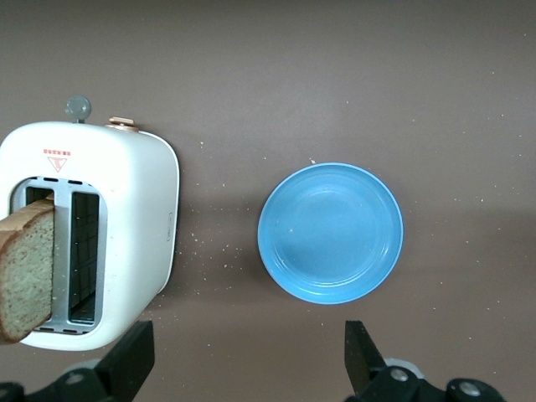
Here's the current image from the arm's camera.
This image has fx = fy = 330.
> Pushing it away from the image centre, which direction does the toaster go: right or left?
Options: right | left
left
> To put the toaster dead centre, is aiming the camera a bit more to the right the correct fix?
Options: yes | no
no
